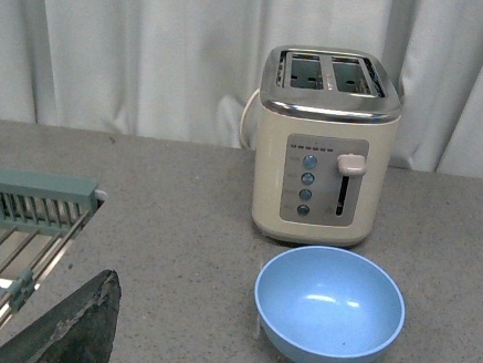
End effector frame, image vertical: up or down toward the blue bowl at (329, 307)? Reply in plain English. Answer: Head down to aim at the blue bowl at (329, 307).
How much space is there between your fingertips and the toaster at (329, 145)? Reply in plain English. Answer: About 14in.
Would a 7.1in advance of the TCP along its approach vector fall short of the blue bowl at (329, 307)? Answer: Yes.
